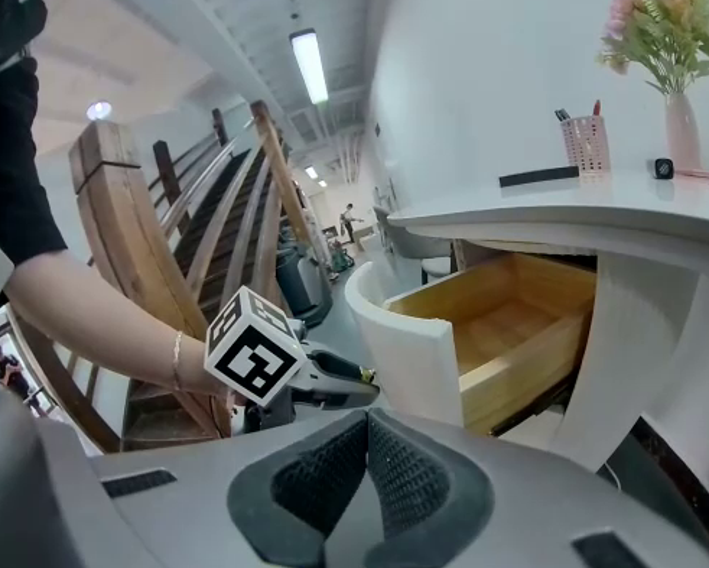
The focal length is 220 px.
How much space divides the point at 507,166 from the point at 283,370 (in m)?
1.097

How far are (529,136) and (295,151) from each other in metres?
4.191

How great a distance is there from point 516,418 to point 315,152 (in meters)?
4.574

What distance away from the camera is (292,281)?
6.234ft

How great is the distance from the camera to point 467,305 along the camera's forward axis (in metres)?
0.365

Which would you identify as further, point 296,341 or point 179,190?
point 179,190

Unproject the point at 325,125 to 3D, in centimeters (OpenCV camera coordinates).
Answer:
(-53.1, -281.5, 343.6)

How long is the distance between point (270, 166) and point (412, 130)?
1.598m

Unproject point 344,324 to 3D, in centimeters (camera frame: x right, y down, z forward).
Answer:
(-9.0, 35.4, 189.3)

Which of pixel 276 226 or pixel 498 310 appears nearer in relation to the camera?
pixel 498 310

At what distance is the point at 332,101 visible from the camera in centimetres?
276.1

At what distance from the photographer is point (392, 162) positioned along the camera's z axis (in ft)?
8.983

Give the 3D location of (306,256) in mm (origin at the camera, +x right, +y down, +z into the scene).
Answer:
(-461, -267, 2100)

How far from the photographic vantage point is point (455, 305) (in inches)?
14.31

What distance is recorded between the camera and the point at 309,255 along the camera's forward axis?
2155mm

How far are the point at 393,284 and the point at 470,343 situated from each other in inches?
83.02

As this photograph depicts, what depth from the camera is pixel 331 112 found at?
3.074 meters

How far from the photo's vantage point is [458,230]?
175 mm

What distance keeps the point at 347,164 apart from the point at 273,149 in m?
1.950

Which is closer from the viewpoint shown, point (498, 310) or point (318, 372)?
point (318, 372)

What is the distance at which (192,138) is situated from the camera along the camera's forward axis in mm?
3031

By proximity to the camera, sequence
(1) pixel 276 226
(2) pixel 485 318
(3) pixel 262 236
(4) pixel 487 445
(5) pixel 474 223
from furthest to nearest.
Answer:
(1) pixel 276 226
(3) pixel 262 236
(2) pixel 485 318
(5) pixel 474 223
(4) pixel 487 445

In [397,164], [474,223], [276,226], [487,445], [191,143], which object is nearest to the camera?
[487,445]
